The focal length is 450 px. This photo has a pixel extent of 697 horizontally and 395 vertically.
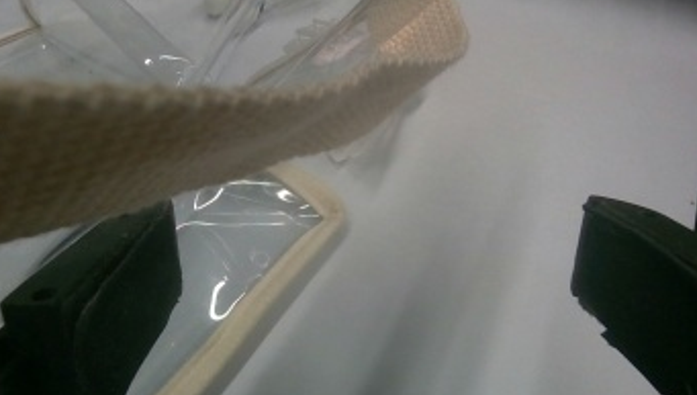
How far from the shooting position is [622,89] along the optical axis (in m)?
0.29

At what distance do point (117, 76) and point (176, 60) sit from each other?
3.5 cm

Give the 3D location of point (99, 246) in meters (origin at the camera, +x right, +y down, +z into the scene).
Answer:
(-0.039, 0.008, 0.068)

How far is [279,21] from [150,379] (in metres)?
0.24

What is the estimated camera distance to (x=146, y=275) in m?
0.07

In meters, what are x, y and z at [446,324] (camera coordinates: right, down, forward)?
(0.037, 0.049, 0.173)

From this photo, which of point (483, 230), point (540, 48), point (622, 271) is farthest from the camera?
point (540, 48)

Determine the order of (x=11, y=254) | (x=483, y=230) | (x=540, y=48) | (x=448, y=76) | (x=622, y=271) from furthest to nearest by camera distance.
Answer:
1. (x=540, y=48)
2. (x=448, y=76)
3. (x=483, y=230)
4. (x=11, y=254)
5. (x=622, y=271)

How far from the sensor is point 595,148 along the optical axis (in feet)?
0.83

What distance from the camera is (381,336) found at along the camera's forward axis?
16.6cm

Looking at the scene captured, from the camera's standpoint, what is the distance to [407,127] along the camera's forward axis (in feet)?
0.80

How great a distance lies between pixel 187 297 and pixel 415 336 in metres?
0.09

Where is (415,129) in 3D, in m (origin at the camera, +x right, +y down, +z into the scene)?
(0.036, -0.037, 0.244)

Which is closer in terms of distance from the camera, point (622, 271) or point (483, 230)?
point (622, 271)

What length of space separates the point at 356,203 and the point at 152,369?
107 mm

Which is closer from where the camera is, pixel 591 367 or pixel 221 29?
pixel 591 367

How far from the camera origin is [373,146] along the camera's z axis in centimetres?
23.1

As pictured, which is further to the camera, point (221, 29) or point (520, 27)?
point (520, 27)

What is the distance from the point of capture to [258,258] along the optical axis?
0.18 m

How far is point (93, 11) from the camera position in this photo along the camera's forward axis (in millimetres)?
285

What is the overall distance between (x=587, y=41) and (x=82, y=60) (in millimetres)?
342

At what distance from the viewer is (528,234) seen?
0.680 feet

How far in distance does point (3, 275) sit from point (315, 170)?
0.438 feet
